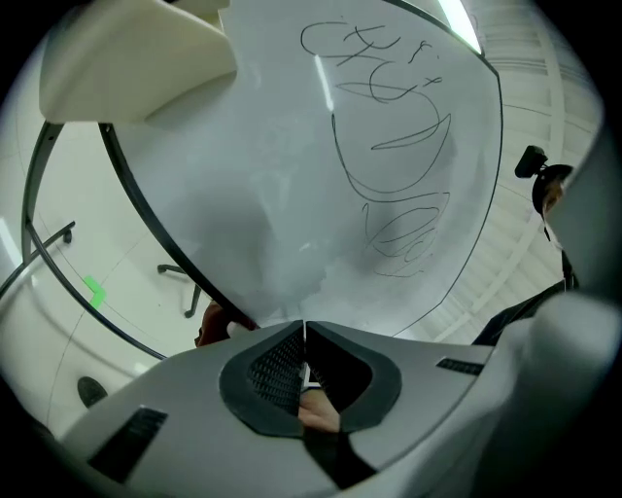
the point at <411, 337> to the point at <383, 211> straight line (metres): 3.43
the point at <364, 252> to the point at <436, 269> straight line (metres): 0.38
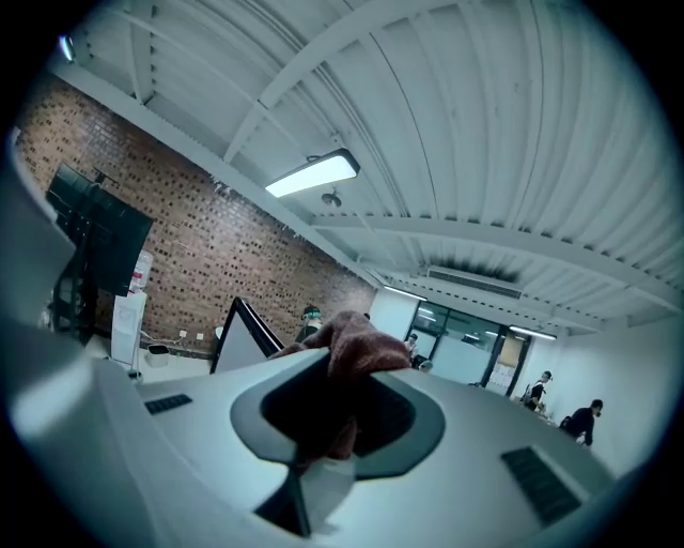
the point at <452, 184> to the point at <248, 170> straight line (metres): 2.33
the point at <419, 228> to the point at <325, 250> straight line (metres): 1.94
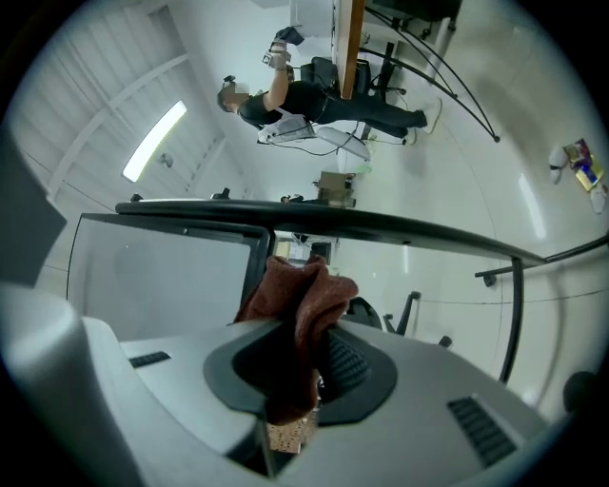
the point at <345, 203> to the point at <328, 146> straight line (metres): 1.18
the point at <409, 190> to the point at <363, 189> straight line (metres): 1.31
